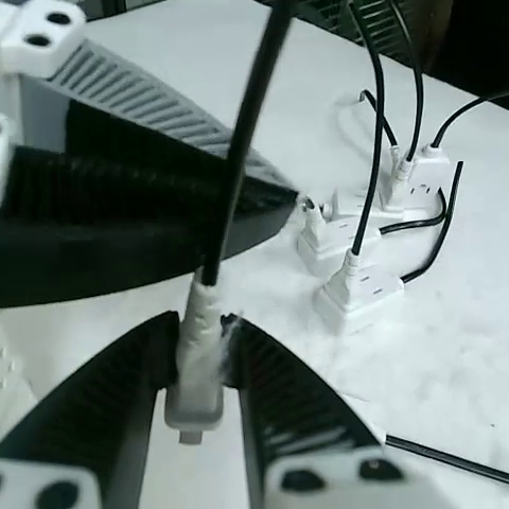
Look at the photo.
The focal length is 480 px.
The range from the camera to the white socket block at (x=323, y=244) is 33 cm.
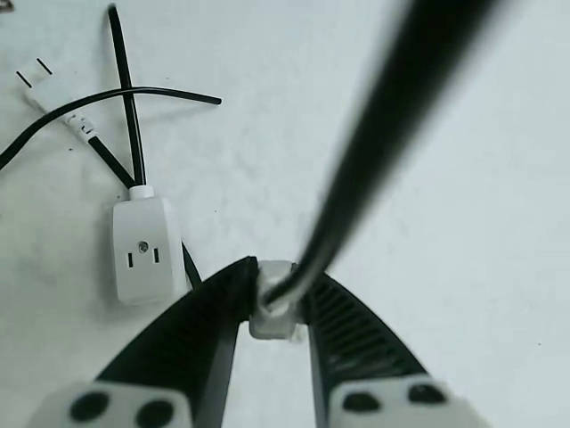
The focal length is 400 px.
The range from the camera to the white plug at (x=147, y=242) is 19 cm.
